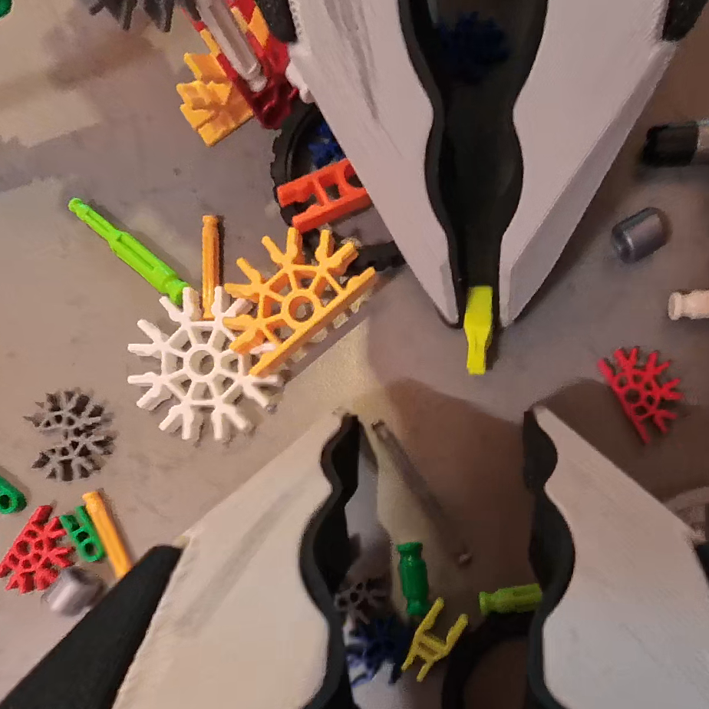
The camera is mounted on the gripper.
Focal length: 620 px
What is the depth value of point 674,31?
Approximately 4.0 inches
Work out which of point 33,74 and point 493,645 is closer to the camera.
Point 493,645
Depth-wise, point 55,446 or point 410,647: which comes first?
Point 410,647
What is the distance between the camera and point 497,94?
Approximately 6.5 inches
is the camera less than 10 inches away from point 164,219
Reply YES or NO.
YES
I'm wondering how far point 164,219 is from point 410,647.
Approximately 4.9 inches
